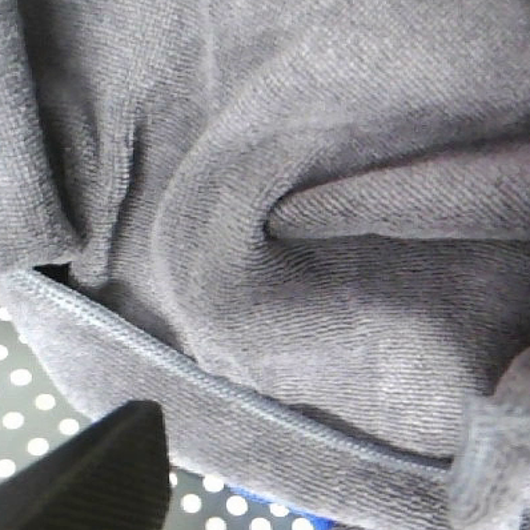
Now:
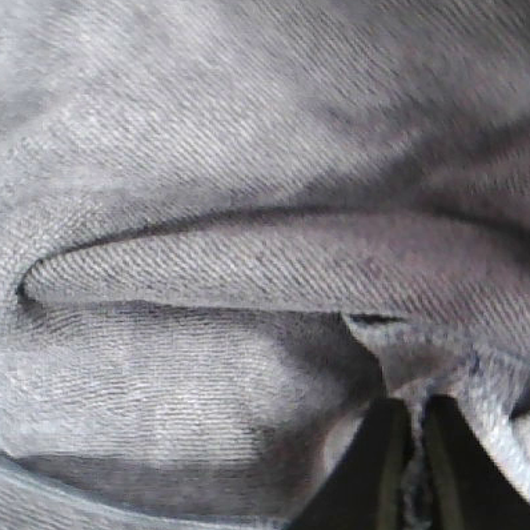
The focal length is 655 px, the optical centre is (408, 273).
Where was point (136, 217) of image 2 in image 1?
[364, 153]
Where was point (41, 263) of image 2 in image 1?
[283, 200]
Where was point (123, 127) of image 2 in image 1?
[358, 57]
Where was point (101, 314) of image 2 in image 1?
[332, 251]
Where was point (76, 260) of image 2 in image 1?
[315, 196]
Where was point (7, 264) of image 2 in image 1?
[254, 202]
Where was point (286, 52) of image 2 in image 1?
out of view
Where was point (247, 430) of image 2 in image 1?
[469, 368]
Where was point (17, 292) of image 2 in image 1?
[263, 229]
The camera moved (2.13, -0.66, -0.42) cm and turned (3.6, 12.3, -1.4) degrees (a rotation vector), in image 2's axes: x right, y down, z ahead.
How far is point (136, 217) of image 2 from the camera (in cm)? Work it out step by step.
Match in image 1: (364, 153)
Lens distortion: small
With the camera's turn undone = (364, 153) rotated by (-3.6, -12.3, 1.4) degrees = (222, 189)
Disparity in x = 222 - 136 = 86 px
Pixels from centre = 222 - 408 = -186 px
Depth = (focal length * move right - pixels from centre * move ahead) / disparity = (655 * 2.13 - (-186) * (-0.42)) / 86 = (1395.15 - 78.12) / 86 = 1317.03 / 86 = 15.3 cm
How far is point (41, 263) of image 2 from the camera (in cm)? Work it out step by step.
Match in image 1: (283, 200)
Lens distortion: small
With the camera's turn undone = (283, 200) rotated by (-3.6, -12.3, 1.4) degrees = (131, 233)
Disparity in x = 131 - 41 = 90 px
Pixels from centre = 131 - 408 = -277 px
Depth = (focal length * move right - pixels from centre * move ahead) / disparity = (655 * 2.13 - (-277) * (-0.42)) / 90 = (1395.15 - 116.34) / 90 = 1278.81 / 90 = 14.2 cm
